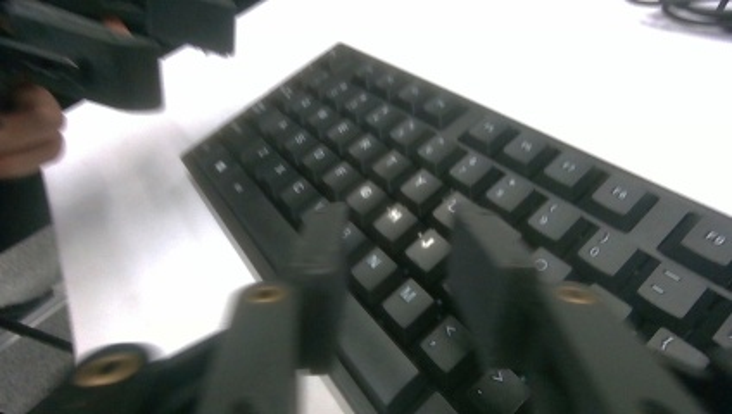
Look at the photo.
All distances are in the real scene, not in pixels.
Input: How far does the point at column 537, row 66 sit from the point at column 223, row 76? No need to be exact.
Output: About 23 centimeters apart.
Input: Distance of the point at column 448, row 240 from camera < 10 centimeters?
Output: no
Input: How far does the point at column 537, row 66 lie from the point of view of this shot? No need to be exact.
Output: About 22 centimeters from the camera.
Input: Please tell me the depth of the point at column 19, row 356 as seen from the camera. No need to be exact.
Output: Estimated at 98 centimeters.
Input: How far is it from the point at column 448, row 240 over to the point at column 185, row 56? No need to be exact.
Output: That's roughly 31 centimeters.
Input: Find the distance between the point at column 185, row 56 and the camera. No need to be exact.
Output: The point at column 185, row 56 sits about 34 centimeters away.
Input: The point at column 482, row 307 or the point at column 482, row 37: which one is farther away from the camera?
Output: Probably the point at column 482, row 37.
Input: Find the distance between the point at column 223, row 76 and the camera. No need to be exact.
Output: It's roughly 30 centimeters from the lens.
